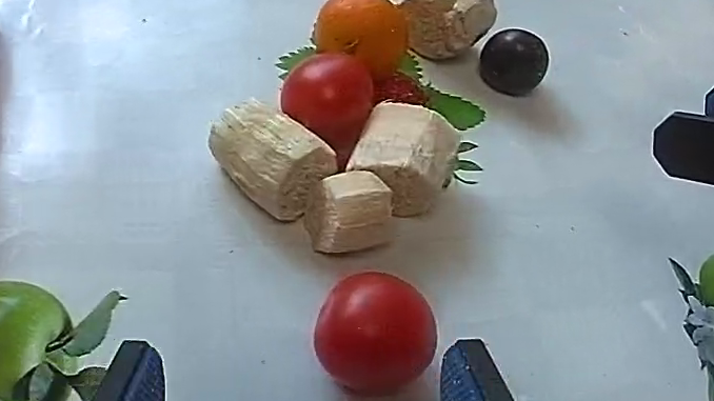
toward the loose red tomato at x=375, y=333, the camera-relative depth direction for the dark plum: closer
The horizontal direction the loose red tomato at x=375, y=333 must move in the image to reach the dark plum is right.
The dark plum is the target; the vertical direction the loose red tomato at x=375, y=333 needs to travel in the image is up.
